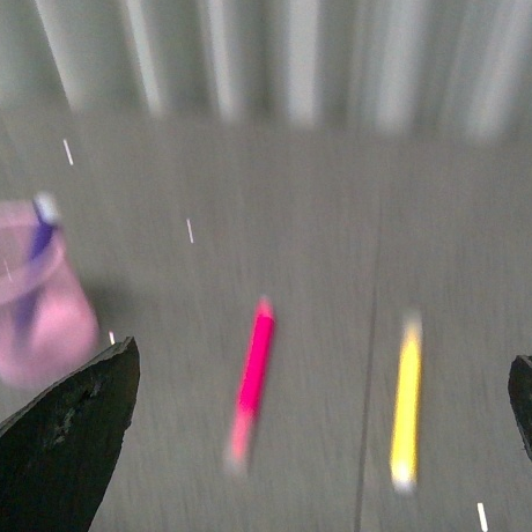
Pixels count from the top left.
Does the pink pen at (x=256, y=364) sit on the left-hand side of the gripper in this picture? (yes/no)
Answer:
Yes
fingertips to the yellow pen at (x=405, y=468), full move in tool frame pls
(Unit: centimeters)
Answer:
Measured from the fingertips in the tool frame, the yellow pen at (x=405, y=468) lies 6.3cm right, 18.1cm down and 10.3cm forward.
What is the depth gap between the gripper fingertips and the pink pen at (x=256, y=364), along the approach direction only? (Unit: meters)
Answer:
Approx. 0.174m.
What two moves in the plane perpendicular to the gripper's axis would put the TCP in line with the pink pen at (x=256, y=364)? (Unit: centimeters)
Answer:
The alignment correction needed for the pink pen at (x=256, y=364) in the tool frame is 3.2cm left and 16.2cm down.
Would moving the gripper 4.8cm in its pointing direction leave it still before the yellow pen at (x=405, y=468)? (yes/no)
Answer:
Yes
